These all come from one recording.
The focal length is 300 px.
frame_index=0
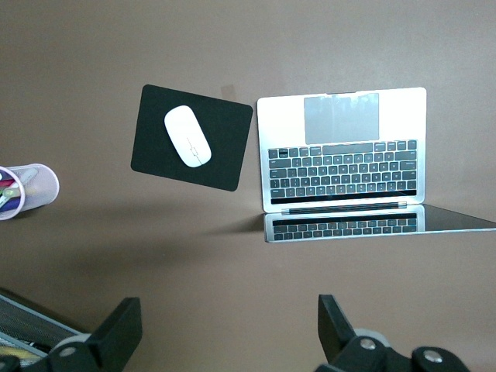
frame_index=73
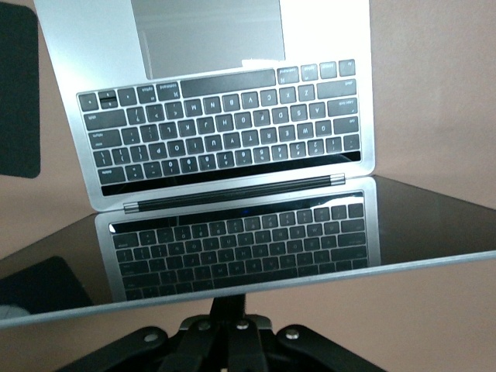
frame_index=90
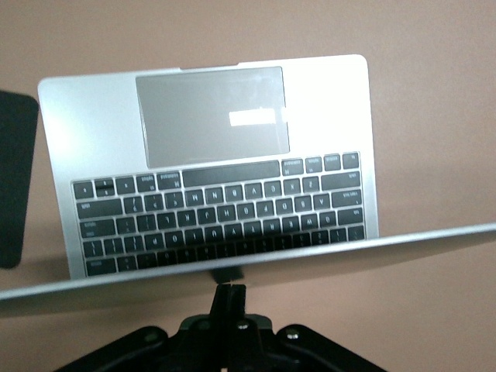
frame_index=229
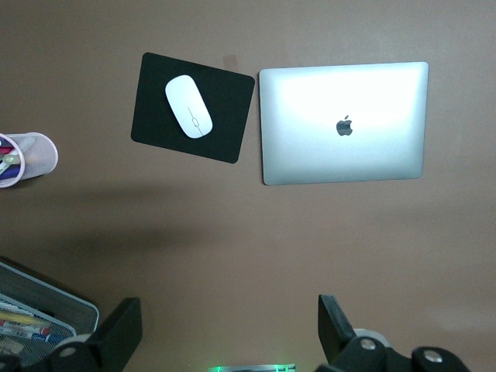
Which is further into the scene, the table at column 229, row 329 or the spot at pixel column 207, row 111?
the table at column 229, row 329
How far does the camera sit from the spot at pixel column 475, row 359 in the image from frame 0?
approx. 60.7 centimeters
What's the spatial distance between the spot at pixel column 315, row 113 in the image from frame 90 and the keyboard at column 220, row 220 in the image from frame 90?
approx. 13.9 centimeters
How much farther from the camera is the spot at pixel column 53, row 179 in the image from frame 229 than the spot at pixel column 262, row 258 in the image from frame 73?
42.1 centimeters
